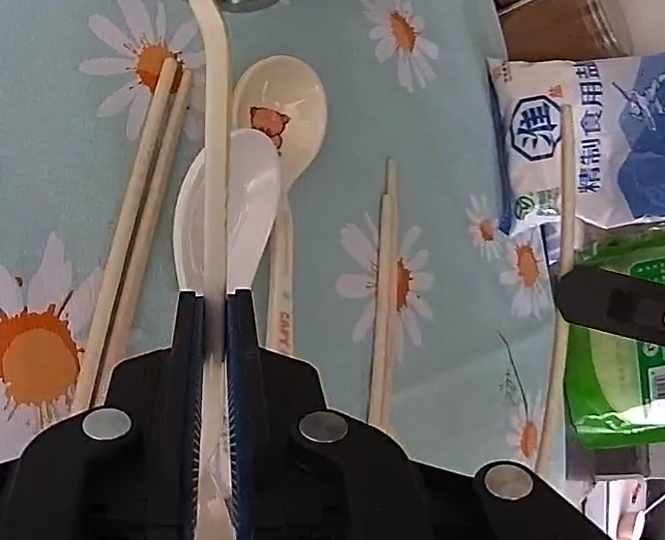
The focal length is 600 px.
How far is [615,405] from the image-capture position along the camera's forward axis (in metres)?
0.365

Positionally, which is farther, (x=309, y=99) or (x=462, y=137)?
(x=462, y=137)

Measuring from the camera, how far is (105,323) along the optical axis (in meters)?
0.165

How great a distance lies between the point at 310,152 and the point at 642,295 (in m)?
0.130

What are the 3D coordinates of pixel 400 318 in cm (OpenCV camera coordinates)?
(3.0, 2.2, 26.1)

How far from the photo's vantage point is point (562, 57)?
0.352 m

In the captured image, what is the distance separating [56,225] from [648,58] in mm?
353

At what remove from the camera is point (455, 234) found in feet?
0.993

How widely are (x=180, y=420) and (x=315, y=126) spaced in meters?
0.157

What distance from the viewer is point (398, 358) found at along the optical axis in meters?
0.258

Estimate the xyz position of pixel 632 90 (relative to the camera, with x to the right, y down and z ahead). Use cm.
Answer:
(19.0, -10.0, 32.6)

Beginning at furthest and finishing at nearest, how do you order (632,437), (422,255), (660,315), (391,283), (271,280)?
1. (632,437)
2. (422,255)
3. (391,283)
4. (271,280)
5. (660,315)

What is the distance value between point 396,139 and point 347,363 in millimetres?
108

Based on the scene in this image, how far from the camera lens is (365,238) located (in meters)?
0.251

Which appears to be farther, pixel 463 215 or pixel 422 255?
pixel 463 215

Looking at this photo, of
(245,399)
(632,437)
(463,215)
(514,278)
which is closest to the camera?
(245,399)

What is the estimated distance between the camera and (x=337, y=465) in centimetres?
7.9

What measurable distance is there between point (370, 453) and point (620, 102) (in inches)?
12.83

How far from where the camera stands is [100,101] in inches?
6.71

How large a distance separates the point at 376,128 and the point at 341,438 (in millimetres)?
204

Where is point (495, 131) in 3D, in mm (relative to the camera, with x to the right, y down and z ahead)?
(102, -81, 352)

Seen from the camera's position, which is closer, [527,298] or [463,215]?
[463,215]

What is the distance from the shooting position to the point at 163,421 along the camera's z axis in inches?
3.31
